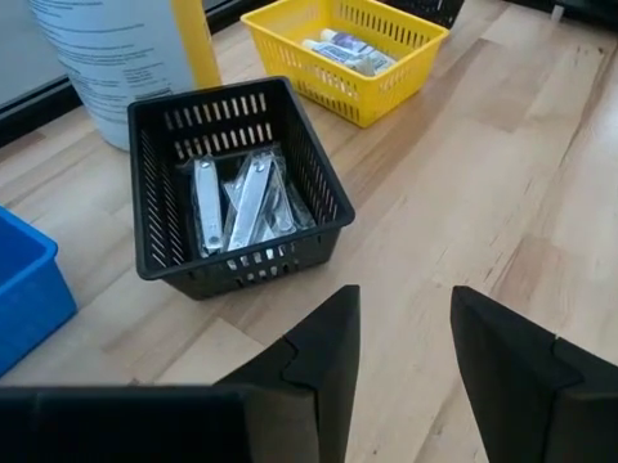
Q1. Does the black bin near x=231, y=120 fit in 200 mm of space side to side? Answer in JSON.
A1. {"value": true}

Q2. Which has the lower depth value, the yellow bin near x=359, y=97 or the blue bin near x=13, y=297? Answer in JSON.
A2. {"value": "blue bin"}

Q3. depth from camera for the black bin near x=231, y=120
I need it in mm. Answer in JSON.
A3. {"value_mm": 314}

